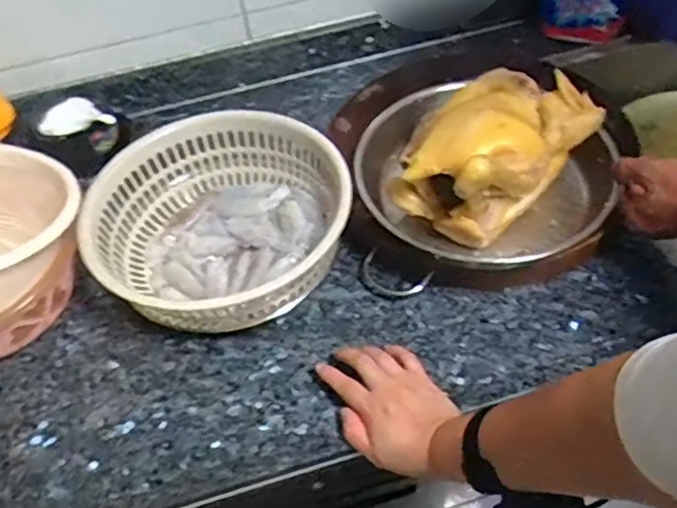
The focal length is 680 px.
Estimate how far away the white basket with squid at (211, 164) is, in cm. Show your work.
Edges: (78, 219), (347, 219)
True size ≈ 30.4 cm
Size in pixels = 347 - 78 = 269 px
Depth = focal length · true size / size in pixels = 680 · 30.4 / 269 = 76.8 cm
